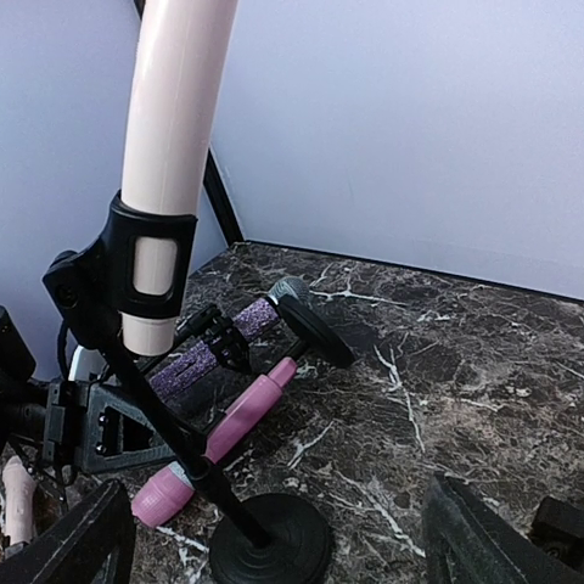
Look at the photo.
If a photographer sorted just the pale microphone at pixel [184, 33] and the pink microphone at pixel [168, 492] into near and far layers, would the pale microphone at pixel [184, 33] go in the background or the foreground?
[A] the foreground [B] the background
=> A
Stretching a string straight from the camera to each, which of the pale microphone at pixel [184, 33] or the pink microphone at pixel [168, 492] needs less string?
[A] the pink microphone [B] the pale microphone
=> B
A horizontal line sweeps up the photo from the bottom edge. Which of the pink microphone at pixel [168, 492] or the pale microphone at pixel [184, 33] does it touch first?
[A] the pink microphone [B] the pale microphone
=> A
